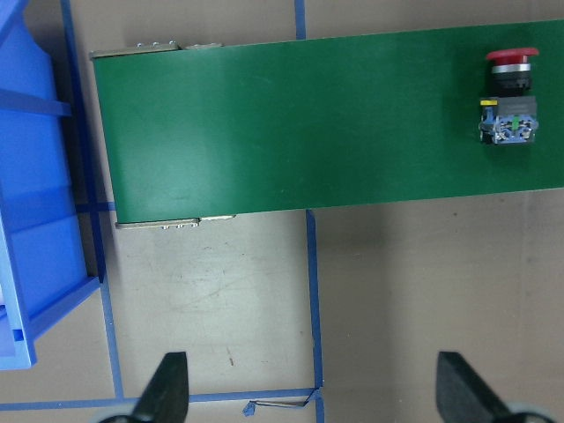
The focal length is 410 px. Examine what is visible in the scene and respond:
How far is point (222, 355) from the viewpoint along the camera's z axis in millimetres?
479

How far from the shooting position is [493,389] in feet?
1.595

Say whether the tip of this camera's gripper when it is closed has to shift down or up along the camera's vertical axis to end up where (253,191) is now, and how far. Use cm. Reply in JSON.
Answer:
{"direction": "up", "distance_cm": 7.8}

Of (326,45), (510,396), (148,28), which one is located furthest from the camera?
(510,396)

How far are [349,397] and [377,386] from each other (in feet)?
0.119

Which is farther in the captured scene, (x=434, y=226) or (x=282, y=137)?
(x=434, y=226)

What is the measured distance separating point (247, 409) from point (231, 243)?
0.204m

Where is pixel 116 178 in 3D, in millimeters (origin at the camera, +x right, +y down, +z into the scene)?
(-155, -32, 378)

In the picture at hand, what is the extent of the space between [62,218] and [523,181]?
0.452 meters

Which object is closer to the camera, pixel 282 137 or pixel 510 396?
pixel 282 137

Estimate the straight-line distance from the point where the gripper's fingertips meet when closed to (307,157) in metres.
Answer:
0.242

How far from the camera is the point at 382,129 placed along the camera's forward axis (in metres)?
0.372

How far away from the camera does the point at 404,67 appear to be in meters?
0.363

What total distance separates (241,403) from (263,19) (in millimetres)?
432

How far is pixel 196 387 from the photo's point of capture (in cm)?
48.6

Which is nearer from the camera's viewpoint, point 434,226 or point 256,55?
point 256,55

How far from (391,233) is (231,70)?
0.243 m

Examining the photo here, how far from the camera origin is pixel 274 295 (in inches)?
18.40

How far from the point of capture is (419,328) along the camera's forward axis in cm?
47.4

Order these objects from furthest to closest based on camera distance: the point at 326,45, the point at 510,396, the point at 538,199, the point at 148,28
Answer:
1. the point at 510,396
2. the point at 538,199
3. the point at 148,28
4. the point at 326,45

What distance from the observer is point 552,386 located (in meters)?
0.486

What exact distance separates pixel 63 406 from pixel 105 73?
39.3cm

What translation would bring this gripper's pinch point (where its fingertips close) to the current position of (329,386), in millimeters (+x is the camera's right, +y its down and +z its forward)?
(41, 148, 325)

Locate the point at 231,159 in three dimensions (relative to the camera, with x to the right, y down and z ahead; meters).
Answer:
(-0.049, -0.049, 0.376)

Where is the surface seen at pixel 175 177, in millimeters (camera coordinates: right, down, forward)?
(-100, -33, 378)

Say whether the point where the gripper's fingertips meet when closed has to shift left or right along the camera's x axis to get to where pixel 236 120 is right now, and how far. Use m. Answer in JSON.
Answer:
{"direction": "left", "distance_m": 0.056}

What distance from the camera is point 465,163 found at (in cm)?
37.5
